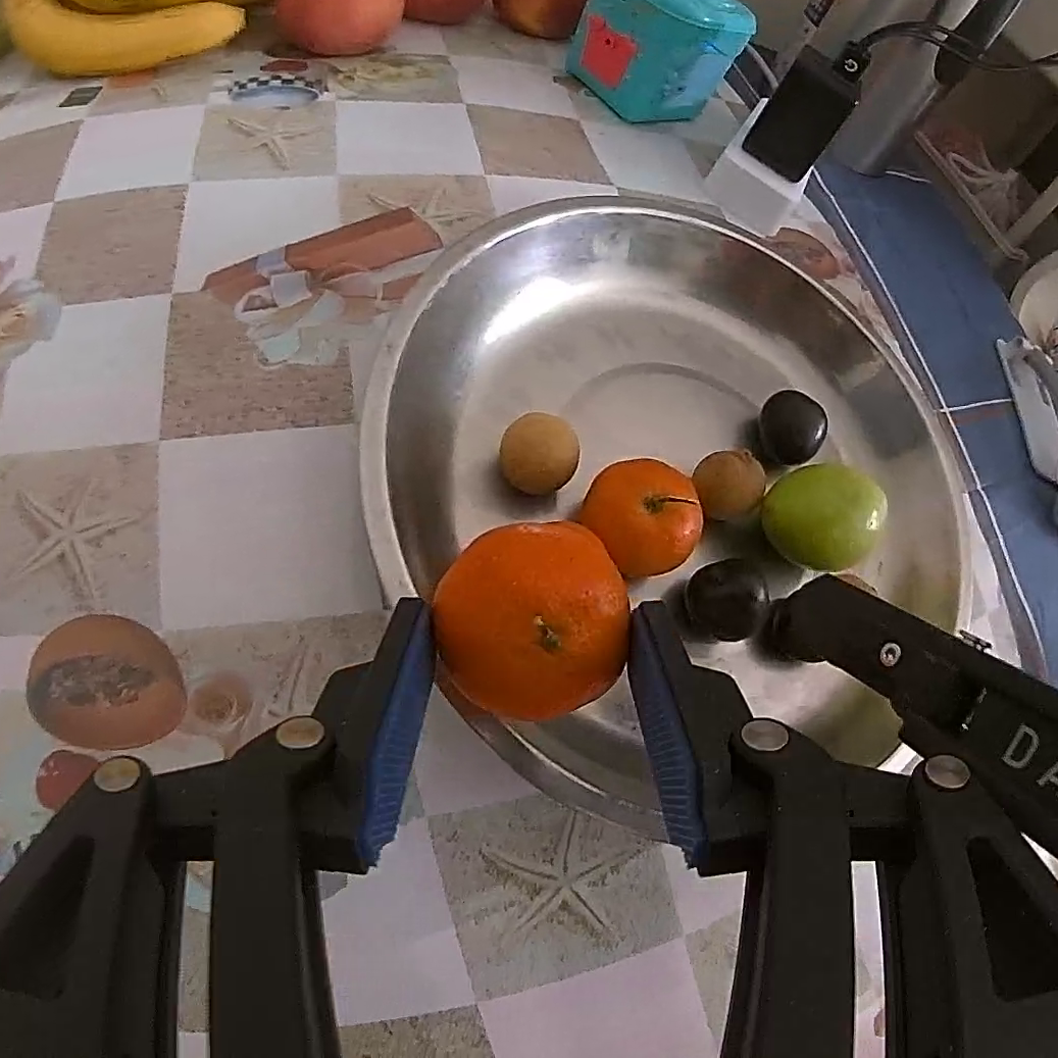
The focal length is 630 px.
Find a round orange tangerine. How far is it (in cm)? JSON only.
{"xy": [533, 618], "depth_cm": 10.9}
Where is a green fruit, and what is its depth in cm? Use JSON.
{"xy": [824, 516], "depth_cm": 19.5}
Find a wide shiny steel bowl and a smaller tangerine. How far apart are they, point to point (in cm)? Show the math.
Wide shiny steel bowl: at (411, 344), depth ≈ 18.4 cm
Smaller tangerine: at (641, 516), depth ≈ 18.0 cm
Difference in the image plane ≈ 8.5 cm
Depth difference = 18.4 - 18.0 = 0.4 cm
Straight-line distance = √(difference in the image plane² + depth difference²) = √(8.5² + 0.4²) = 8.5 cm
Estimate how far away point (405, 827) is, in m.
0.15
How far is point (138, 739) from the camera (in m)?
0.14
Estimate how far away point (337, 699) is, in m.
0.09
